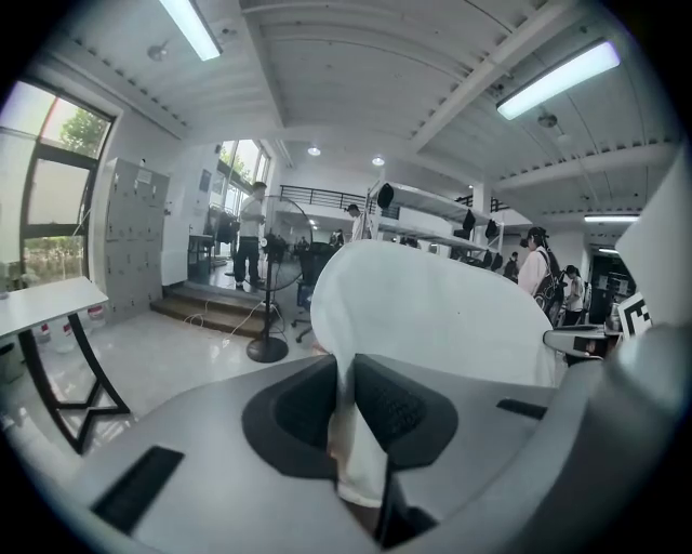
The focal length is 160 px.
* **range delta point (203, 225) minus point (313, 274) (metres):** 0.84
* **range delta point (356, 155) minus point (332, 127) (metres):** 4.18
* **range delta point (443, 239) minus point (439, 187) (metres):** -4.09
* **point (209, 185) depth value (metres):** 2.89
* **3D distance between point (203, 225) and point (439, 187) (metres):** 8.47
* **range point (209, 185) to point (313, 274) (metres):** 3.44
